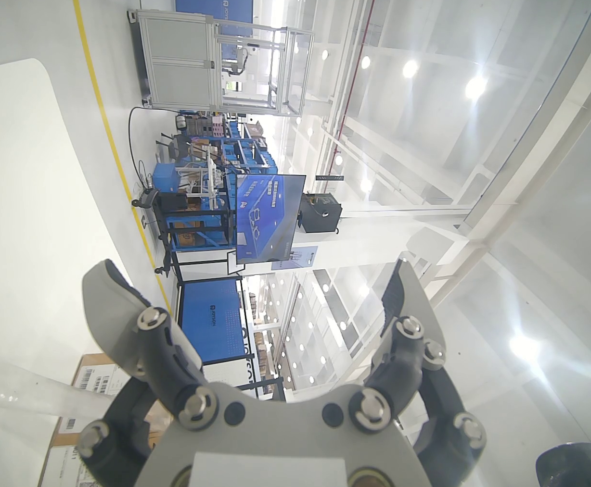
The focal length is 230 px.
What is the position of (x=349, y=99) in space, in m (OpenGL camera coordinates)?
(1.122, 2.989, -4.825)

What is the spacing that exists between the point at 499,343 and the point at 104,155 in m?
5.732

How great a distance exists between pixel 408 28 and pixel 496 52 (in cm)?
153.7

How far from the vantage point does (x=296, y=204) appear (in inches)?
117.61

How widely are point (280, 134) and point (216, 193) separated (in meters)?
3.755

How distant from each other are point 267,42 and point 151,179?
239.6 centimetres

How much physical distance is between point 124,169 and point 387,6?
494.3 cm

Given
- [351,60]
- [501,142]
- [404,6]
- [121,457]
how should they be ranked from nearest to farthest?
1. [121,457]
2. [501,142]
3. [404,6]
4. [351,60]

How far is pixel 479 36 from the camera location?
2.882 m

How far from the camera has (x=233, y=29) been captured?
291.3 centimetres

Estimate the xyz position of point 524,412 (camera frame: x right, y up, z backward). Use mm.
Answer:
(3487, -2547, -3150)

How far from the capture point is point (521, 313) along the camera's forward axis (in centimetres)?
335.8

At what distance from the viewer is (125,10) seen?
206.9cm

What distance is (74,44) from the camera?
4.198 feet

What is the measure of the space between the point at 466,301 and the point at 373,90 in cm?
435.2

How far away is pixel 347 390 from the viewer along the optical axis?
0.207 feet

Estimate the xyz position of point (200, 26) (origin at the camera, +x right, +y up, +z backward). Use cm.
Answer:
(-100.9, 234.1, -235.7)

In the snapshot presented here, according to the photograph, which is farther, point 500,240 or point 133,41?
point 500,240

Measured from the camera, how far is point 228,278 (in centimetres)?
427.9

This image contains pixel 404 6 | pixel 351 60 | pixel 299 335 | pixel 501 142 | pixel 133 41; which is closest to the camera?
pixel 133 41

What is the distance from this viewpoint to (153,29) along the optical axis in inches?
88.36

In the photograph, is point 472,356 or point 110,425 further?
point 472,356
